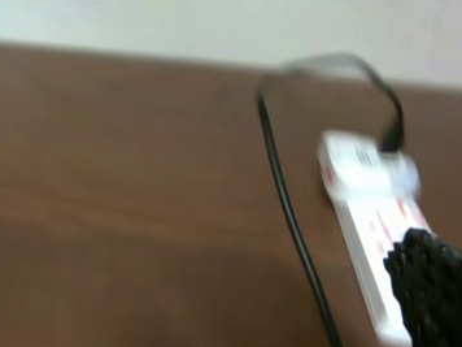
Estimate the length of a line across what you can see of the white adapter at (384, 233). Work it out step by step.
True span ≈ 6.8 cm
Endpoints: (347, 247), (425, 220)
Span in the image = √((425 - 347)² + (247 - 220)²) = 83 px
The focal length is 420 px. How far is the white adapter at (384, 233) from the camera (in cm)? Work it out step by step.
Distance from the camera = focal length × true span / span in the image = 420 × 6.8 / 83 = 34.4 cm
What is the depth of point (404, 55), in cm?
58.7
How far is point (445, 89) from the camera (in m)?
0.59
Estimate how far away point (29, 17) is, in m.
0.61
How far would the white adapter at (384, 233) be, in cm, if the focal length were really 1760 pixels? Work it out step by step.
Distance from the camera = focal length × true span / span in the image = 1760 × 6.8 / 83 = 144.2 cm
